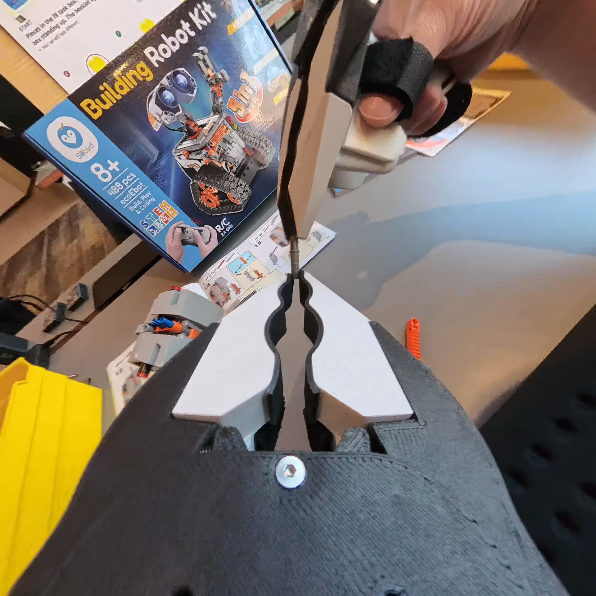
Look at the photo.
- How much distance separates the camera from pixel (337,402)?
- 7 cm
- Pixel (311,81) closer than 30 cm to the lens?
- Yes
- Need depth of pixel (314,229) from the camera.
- 35 cm
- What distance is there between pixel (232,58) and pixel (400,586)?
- 47 cm
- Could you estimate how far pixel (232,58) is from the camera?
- 33 cm
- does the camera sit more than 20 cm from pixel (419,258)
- Yes
